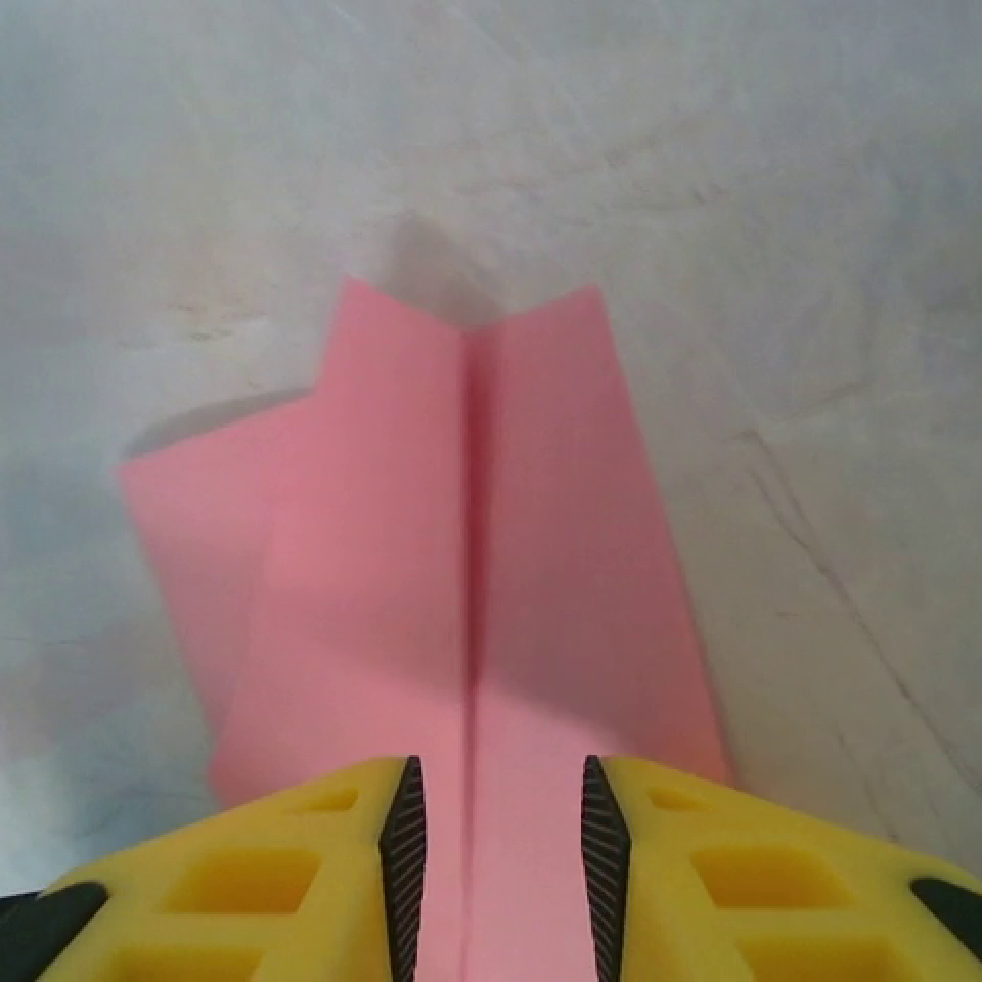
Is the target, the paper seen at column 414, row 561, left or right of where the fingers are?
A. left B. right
A
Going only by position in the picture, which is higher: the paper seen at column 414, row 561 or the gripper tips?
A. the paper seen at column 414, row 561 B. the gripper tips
A
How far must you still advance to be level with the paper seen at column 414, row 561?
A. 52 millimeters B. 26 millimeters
B
